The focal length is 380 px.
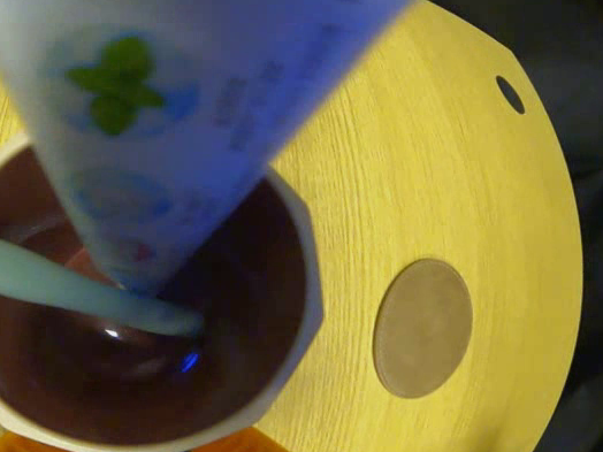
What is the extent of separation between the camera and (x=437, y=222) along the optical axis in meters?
0.40

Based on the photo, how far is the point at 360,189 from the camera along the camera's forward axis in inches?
13.59

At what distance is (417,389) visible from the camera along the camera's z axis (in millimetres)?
350

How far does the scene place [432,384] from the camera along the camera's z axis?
0.36 m

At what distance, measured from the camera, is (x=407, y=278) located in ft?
1.15

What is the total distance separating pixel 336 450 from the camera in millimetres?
299
